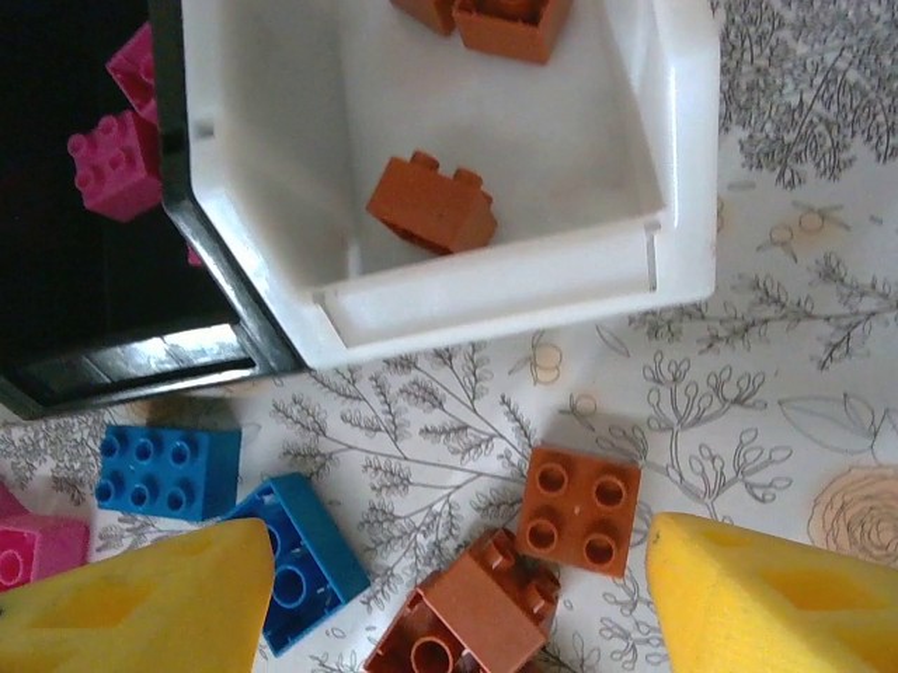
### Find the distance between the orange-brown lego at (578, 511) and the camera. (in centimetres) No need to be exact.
16 cm

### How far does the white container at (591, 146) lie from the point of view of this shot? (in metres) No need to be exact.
0.19 m

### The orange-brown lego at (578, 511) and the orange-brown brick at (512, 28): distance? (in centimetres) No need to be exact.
15 cm

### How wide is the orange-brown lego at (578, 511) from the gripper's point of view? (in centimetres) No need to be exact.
3 cm

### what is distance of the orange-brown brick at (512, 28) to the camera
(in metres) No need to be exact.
0.18 m

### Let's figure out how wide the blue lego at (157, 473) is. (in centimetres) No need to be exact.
3 cm

